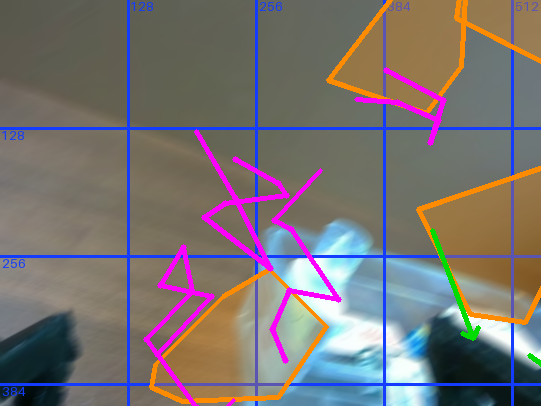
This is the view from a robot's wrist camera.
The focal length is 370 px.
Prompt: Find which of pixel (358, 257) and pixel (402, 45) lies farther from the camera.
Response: pixel (402, 45)

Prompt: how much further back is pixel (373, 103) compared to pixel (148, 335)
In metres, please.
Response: 0.303

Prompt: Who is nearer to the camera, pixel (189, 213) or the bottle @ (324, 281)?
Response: bottle @ (324, 281)

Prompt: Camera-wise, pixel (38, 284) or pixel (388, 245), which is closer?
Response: pixel (38, 284)

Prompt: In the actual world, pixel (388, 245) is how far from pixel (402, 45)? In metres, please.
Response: 0.306

